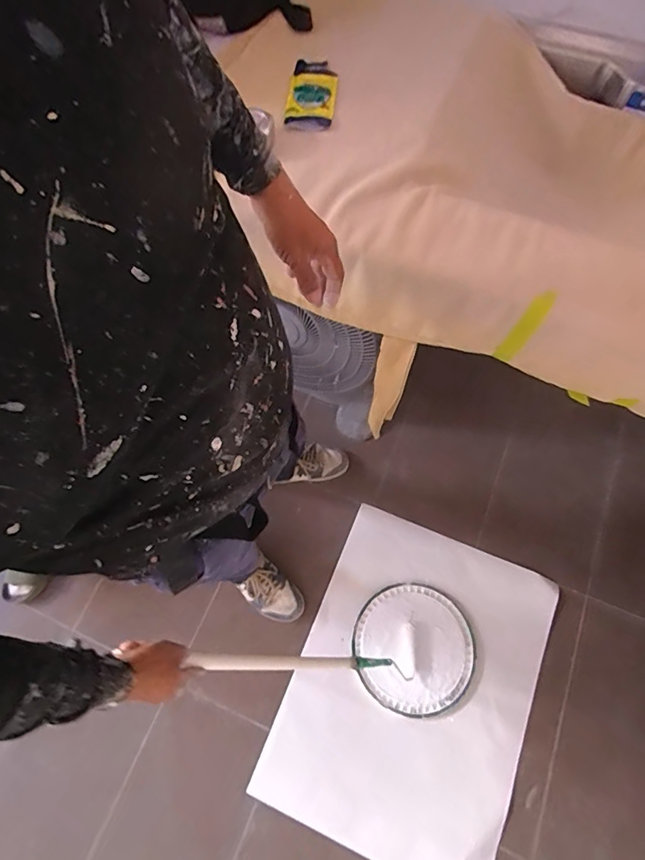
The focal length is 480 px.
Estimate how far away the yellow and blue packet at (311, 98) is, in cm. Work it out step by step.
Edge pixels: (316, 62), (307, 127)
Actual size: about 9.7 cm
Apparent size = sqrt((316 - 307)^2 + (127 - 62)^2) = 66 px
Distance from the camera = focal length * actual size / apparent size = 480 * 9.7 / 66 = 70.5 cm
